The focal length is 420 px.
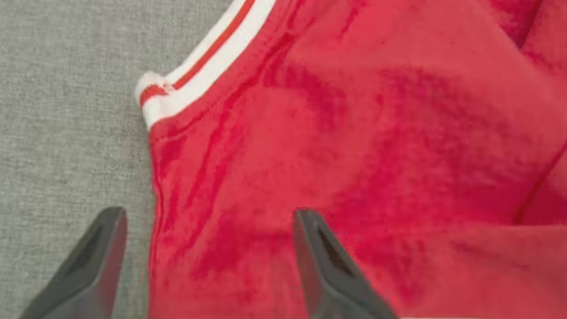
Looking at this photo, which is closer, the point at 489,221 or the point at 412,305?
the point at 412,305

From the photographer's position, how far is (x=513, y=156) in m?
0.16

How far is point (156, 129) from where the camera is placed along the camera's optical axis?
0.13m

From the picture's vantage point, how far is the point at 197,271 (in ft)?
0.38

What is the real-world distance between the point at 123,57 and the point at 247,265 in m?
0.09

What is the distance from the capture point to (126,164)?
130 millimetres

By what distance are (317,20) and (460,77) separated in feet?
0.19

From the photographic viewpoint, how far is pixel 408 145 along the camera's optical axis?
0.505ft

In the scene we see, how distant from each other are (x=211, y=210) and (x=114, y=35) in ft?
0.26

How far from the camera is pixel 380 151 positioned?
0.493 feet

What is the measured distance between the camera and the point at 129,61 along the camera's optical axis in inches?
5.90

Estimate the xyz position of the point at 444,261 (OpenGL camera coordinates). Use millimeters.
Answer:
(50, -33, -141)

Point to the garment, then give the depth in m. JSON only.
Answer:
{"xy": [401, 145], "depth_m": 0.153}

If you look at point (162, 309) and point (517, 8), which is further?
point (517, 8)

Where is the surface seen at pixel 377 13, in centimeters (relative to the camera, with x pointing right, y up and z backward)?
(3.8, 6.0, -18.9)

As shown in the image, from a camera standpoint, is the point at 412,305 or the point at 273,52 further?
the point at 273,52

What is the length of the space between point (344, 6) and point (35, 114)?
130 millimetres

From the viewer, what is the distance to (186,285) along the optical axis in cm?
11.5
